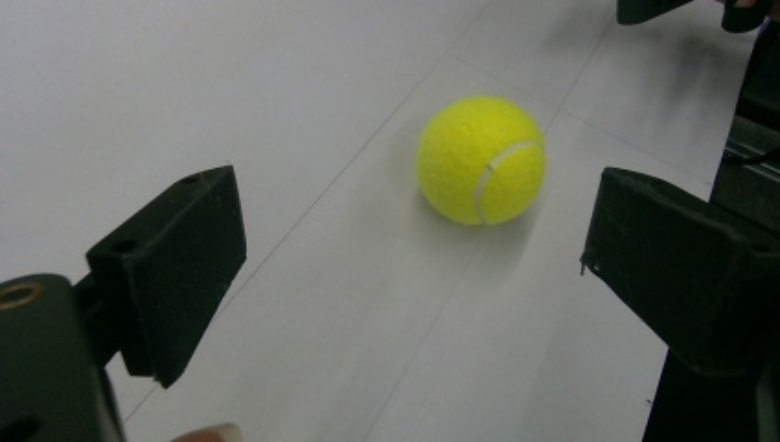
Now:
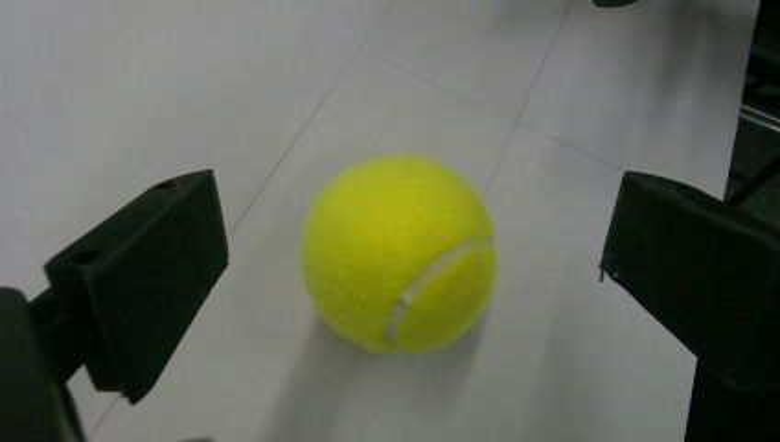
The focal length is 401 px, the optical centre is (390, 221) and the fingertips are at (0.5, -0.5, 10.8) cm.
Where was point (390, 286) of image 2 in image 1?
[483, 156]
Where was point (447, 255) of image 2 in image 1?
[519, 143]
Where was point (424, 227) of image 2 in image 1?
[504, 125]
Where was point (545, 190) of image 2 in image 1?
[578, 155]
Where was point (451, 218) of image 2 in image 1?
[521, 124]
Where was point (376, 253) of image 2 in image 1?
[476, 135]
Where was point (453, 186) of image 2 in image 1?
[521, 110]
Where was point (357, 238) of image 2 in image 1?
[464, 128]
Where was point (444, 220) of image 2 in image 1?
[516, 124]
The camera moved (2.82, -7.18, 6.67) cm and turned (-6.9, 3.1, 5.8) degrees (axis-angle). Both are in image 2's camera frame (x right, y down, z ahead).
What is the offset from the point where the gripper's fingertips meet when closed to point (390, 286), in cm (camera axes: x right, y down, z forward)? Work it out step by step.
In image 1: (483, 156)
Lens distortion: small
Without the rotation = (483, 156) rotated by (6.9, -3.1, -5.8) degrees = (453, 98)
Shift in y = 98 - 286 = -188 px
Pixels from centre = 98 - 221 = -123 px
Depth = (focal length * move down - pixels from centre * move ahead) / shift = (401 * (-7.18) - (-123) * 6.67) / (-188) = (-2879.18 - (-820.41)) / (-188) = -2058.77 / (-188) = 11.0 cm
Right of the camera = (x - centre x) * depth / focal length = (390 - 390) * 11.0 / 401 = 0.0 cm
Down from the camera = (y - centre y) * depth / focal length = (286 - 221) * 11.0 / 401 = 1.8 cm
Offset = (right, down, depth) - fingertips = (0.0, 1.8, 11.0) - (0.5, -0.5, 10.8) = (-0.5, 2.3, 0.2) cm
Would the fingertips close on that exact spot? no
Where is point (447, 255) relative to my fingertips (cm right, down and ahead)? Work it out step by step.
In image 1: (519, 143)
Lens distortion: small
Without the rotation = (519, 143) rotated by (6.9, -3.1, -5.8) degrees = (488, 81)
Shift in y = 81 - 255 = -174 px
Pixels from centre = 81 - 221 = -140 px
Depth = (focal length * move down - pixels from centre * move ahead) / shift = (401 * (-7.18) - (-140) * 6.67) / (-174) = (-2879.18 - (-933.8)) / (-174) = -1945.38 / (-174) = 11.2 cm
Right of the camera = (x - centre x) * depth / focal length = (447 - 390) * 11.2 / 401 = 1.6 cm
Down from the camera = (y - centre y) * depth / focal length = (255 - 221) * 11.2 / 401 = 0.9 cm
Offset = (right, down, depth) - fingertips = (1.6, 0.9, 11.2) - (0.5, -0.5, 10.8) = (1.1, 1.4, 0.4) cm
Would the fingertips close on that exact spot? maybe
